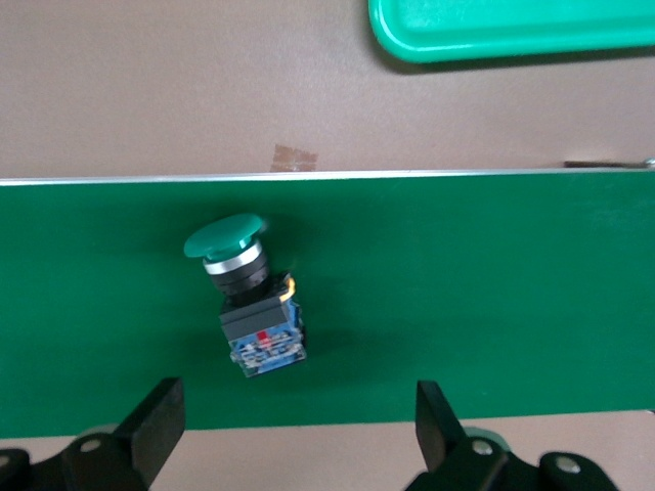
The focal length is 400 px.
| gripper aim correction toward the green-capped button | left 41 mm and up 60 mm |
| gap fingertips the green tray at (422, 31) | 225 mm |
